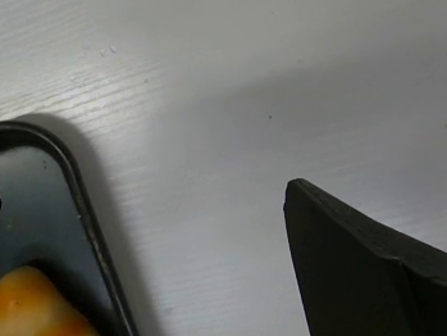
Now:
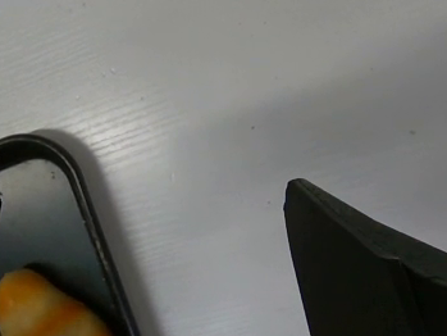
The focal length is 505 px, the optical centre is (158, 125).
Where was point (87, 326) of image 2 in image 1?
[84, 330]
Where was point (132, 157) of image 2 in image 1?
[134, 146]
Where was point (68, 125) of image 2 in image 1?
[62, 109]
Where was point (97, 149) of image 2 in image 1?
[95, 136]
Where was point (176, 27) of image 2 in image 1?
[185, 0]
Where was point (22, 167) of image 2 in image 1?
[10, 155]
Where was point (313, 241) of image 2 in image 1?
on the gripper
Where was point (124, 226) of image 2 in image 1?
[124, 221]
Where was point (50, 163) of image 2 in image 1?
[42, 152]
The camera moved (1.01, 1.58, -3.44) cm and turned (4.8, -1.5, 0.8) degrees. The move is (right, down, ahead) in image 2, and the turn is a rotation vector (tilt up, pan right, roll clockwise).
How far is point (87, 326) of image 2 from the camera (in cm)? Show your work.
In image 1: (84, 330)
Lens distortion: small
Without the rotation = (84, 330) rotated by (-4.8, 1.5, -0.8) degrees = (98, 381)
Disparity in y = 381 − 326 = 55 px
Pixels from centre = 381 − 125 = 256 px
Depth = (focal length × move down − pixels from centre × move ahead) / disparity = (505 × 1.58 − 256 × (-3.44)) / 55 = (797.9 − (-880.64)) / 55 = 1678.54 / 55 = 30.5 cm
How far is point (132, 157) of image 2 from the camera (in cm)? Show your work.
In image 1: (134, 146)
Lens distortion: small
Without the rotation = (134, 146) rotated by (-4.8, 1.5, -0.8) degrees = (148, 189)
Disparity in y = 189 − 157 = 32 px
Pixels from centre = 189 − 125 = 64 px
Depth = (focal length × move down − pixels from centre × move ahead) / disparity = (505 × 1.58 − 64 × (-3.44)) / 32 = (797.9 − (-220.16)) / 32 = 1018.06 / 32 = 31.8 cm
